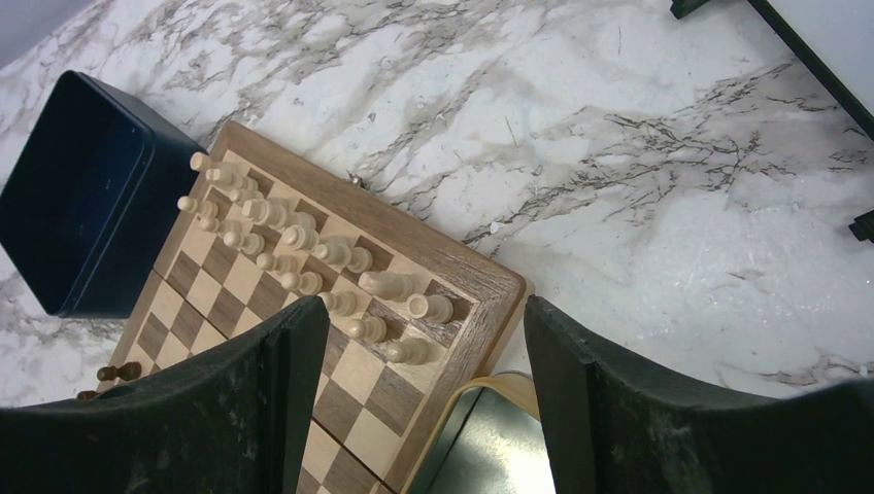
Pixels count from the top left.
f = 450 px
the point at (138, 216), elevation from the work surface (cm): 4.1
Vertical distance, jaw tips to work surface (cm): 13.2
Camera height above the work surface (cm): 26.7
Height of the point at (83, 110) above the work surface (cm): 3.2
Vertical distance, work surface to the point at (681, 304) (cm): 0.0
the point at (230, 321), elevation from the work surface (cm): 2.6
